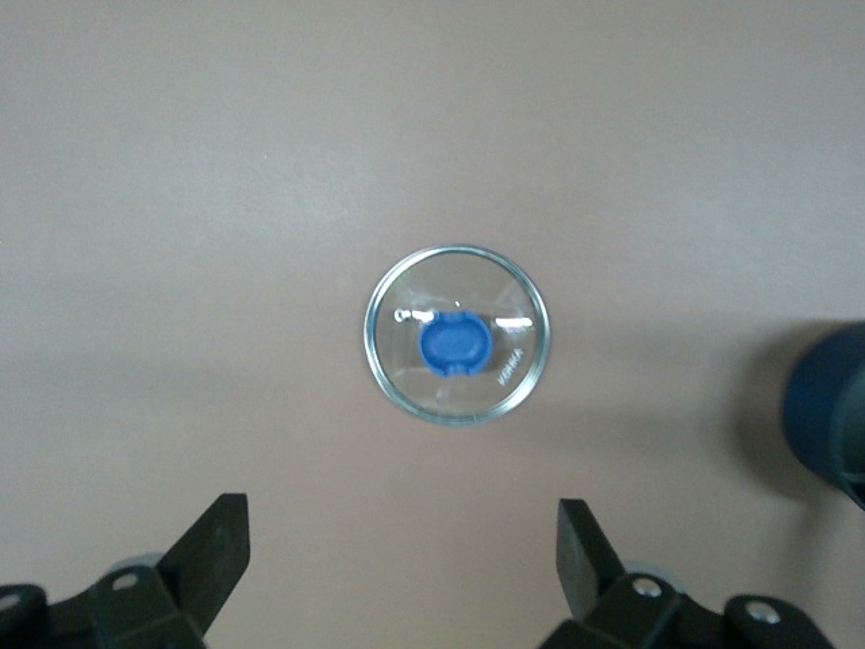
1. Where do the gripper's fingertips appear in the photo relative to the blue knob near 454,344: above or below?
Below
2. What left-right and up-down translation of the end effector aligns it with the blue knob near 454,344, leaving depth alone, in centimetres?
Right 2.5 centimeters, up 2.6 centimeters
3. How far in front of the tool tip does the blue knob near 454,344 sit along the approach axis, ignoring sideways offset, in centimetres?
28.5 centimeters
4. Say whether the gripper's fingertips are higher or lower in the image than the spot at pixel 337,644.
Higher
